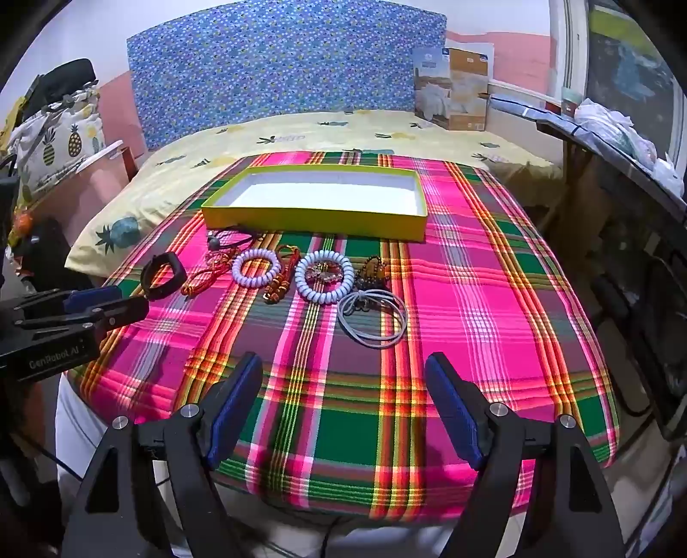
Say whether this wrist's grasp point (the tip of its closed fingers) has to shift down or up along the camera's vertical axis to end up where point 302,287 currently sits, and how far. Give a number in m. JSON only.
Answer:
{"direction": "up", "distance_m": 0.037}

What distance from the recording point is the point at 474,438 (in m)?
0.064

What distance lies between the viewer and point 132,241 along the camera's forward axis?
0.553 m

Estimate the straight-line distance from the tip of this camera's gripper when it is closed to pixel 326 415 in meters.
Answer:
0.051

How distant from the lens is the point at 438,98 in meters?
1.155

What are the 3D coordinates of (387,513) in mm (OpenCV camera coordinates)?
(27, 129, 109)

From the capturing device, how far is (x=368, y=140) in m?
0.902

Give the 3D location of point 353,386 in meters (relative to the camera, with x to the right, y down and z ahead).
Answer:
(0.008, 0.065, 0.167)

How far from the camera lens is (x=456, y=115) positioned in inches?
45.38

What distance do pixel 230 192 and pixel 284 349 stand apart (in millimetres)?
286

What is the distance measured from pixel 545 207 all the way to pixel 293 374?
3.980 ft

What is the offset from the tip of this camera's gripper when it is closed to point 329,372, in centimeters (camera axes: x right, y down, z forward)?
(-0.9, 2.2, 4.6)

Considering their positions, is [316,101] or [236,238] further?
[316,101]

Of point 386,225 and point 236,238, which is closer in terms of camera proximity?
point 386,225

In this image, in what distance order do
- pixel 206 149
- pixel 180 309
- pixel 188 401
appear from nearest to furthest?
pixel 188 401
pixel 180 309
pixel 206 149

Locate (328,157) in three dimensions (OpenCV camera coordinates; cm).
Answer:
(-2.7, -27.1, 50.2)

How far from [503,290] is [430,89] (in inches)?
61.27

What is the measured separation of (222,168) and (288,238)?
606 millimetres

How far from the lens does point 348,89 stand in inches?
49.68

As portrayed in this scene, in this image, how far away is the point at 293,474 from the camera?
0.124 meters

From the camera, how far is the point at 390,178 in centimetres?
37.6

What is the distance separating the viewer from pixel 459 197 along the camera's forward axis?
1.234ft

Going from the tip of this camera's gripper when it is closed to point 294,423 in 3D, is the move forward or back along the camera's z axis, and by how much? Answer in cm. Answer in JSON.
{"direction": "forward", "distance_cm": 1.9}

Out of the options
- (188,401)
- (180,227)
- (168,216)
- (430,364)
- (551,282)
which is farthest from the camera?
(168,216)

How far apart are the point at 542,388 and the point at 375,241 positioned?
8.80 inches

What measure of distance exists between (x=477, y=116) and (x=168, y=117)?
1.810 metres

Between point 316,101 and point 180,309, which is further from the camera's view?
point 316,101
